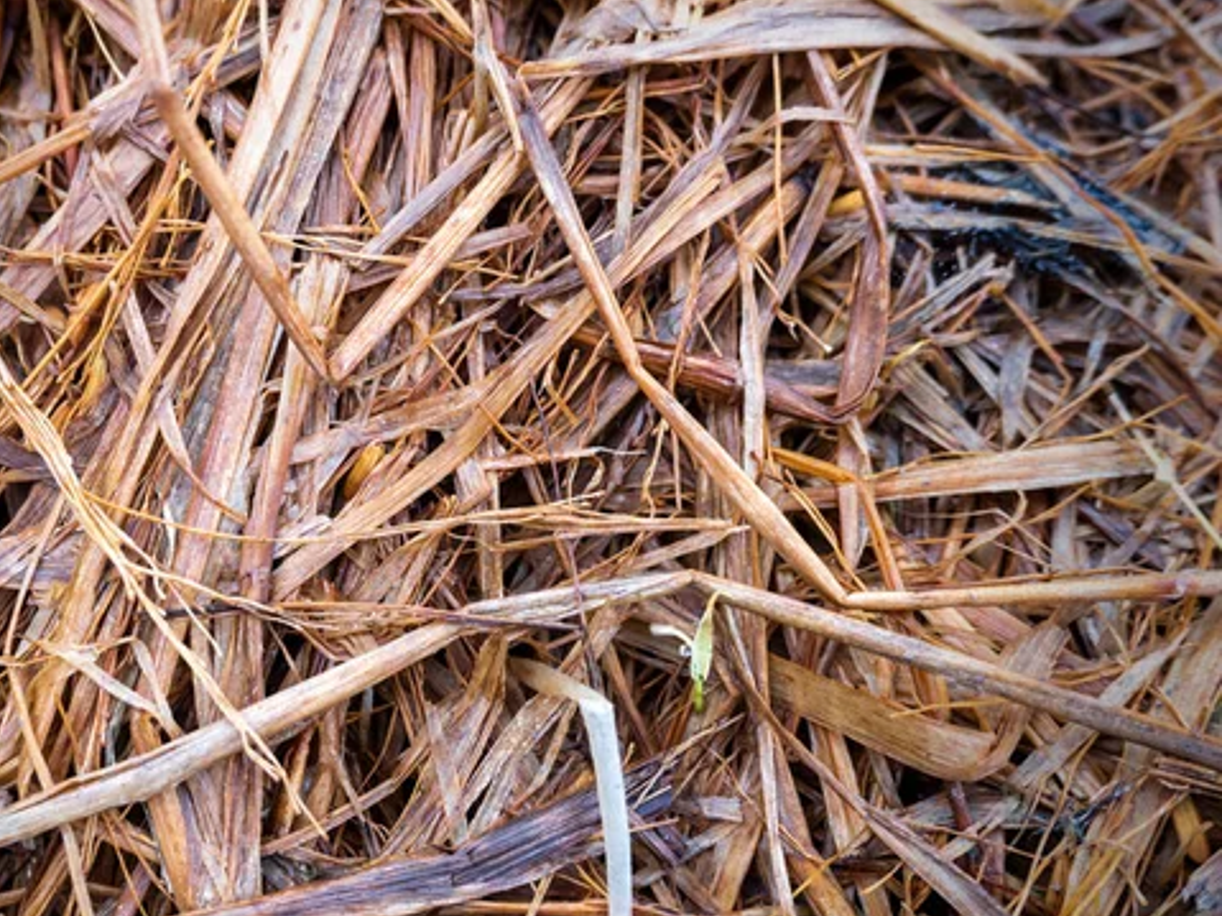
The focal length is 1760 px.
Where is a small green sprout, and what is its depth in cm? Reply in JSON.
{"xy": [695, 649], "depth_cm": 40.4}
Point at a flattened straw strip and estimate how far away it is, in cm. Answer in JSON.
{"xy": [179, 751], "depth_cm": 39.6}
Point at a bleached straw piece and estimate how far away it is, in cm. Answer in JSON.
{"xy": [608, 810], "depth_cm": 38.7}
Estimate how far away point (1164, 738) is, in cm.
40.6
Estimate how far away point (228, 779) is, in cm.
40.7
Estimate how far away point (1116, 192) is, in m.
0.472
